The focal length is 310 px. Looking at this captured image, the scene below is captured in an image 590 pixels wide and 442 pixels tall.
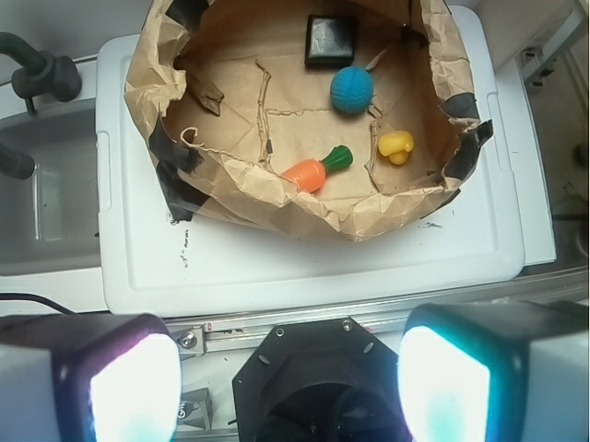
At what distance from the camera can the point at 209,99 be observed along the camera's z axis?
30.4cm

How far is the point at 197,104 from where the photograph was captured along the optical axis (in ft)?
1.009

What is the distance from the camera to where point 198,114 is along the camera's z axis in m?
0.307

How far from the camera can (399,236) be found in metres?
0.297

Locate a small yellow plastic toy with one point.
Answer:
[397, 145]

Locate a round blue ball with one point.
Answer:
(350,89)

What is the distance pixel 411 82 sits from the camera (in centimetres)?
28.6

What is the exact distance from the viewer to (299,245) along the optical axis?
0.977ft

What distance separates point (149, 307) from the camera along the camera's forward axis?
0.296 metres

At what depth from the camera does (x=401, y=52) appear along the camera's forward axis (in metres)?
0.287

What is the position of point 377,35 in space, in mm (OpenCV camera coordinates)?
(97, -189, 291)

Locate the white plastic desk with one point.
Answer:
(304,268)

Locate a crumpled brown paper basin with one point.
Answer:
(276,197)
